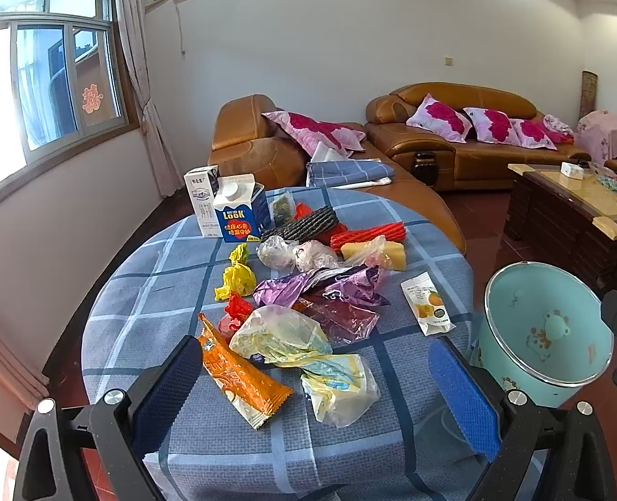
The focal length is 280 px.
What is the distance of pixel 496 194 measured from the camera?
1.902 meters

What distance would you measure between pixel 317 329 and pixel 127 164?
2.311 meters

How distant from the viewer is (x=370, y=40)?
2.087 meters

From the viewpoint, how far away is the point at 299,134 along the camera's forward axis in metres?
1.444

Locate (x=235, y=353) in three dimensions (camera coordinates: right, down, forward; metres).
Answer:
(-0.071, 0.099, 0.255)

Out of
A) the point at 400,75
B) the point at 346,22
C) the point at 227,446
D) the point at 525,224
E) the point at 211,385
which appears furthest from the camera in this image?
the point at 400,75

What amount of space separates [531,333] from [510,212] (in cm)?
129.9

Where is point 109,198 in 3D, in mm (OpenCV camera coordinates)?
(-1428, -385, 1637)

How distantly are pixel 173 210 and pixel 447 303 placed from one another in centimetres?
239.4

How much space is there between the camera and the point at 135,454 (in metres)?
0.044

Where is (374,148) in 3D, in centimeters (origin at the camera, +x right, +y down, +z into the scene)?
(46.9, -73.8, 191.4)

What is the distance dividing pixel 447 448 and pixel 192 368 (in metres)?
0.216

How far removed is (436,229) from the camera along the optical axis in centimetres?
42.8

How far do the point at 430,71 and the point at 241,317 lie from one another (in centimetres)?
300.2

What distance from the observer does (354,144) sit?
1825mm

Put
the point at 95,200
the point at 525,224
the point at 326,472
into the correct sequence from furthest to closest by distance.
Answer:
the point at 95,200, the point at 525,224, the point at 326,472

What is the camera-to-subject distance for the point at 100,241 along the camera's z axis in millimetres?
1521

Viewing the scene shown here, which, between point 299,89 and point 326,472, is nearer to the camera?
point 326,472

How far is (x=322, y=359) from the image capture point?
232mm

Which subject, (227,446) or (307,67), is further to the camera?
(307,67)

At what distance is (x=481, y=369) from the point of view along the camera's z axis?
7.5 cm

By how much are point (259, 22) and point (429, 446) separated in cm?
292.8
